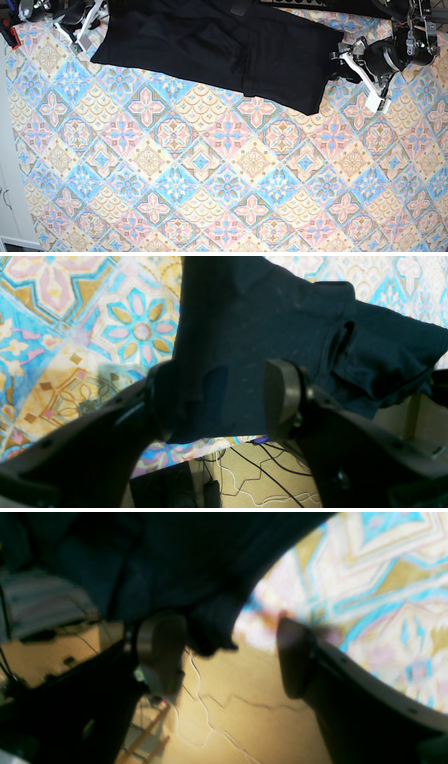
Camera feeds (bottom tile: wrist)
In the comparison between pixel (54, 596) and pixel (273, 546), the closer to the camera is pixel (273, 546).
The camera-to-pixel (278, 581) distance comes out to 0.112 m.
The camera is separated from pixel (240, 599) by 0.121 m.
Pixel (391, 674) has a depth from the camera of 0.113 m.
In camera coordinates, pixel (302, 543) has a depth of 0.101 m.
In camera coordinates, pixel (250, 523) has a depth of 0.104 m.
